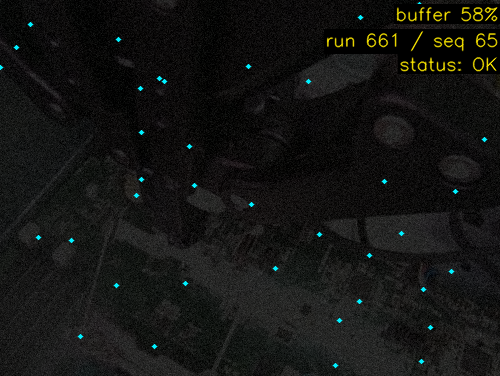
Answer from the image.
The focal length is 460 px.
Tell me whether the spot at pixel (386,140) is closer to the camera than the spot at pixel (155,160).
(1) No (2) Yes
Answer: 2
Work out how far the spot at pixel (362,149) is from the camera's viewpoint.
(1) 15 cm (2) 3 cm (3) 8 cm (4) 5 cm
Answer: 3
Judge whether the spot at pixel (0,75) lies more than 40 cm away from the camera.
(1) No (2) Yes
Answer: 1
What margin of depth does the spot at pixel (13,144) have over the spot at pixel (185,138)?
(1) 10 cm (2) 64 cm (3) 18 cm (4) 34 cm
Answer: 1
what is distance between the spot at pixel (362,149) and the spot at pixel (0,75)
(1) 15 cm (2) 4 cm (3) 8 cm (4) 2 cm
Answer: 1
